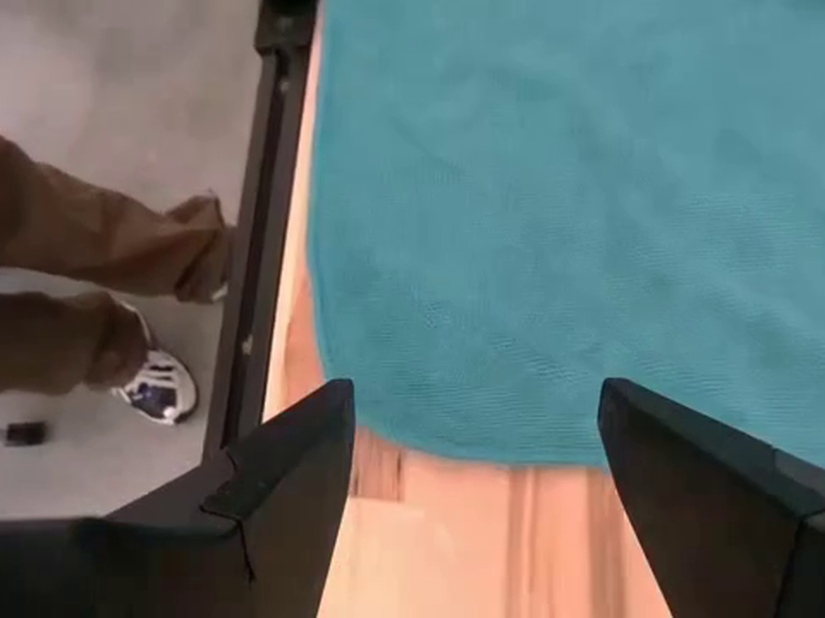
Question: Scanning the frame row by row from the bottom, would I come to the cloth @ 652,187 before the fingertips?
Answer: no

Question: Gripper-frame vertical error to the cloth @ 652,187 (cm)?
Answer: 3.0 cm up

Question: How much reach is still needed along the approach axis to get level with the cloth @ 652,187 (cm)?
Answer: 8.7 cm

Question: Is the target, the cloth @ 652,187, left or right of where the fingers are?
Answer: right

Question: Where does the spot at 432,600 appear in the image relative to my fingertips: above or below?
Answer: below

